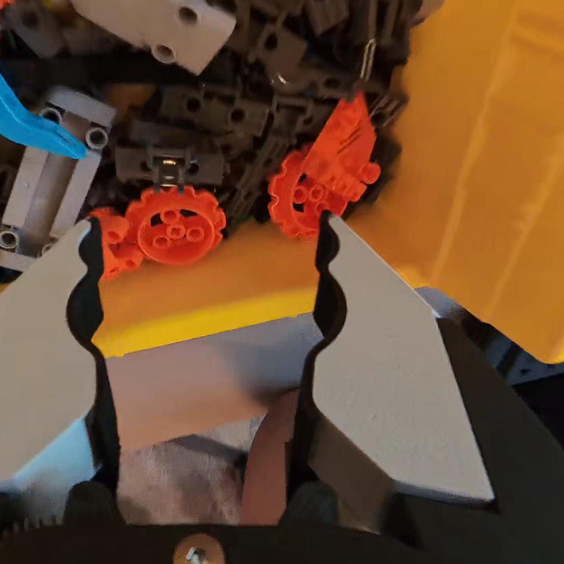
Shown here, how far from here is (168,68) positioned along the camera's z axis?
129mm

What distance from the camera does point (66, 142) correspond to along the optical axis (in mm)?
126

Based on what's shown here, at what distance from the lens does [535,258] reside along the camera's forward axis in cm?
14.6

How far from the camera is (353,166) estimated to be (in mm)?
174

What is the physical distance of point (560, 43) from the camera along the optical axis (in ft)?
0.380

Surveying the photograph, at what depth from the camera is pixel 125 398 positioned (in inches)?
11.03

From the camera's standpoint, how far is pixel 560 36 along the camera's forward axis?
0.115 metres

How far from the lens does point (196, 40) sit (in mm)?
112
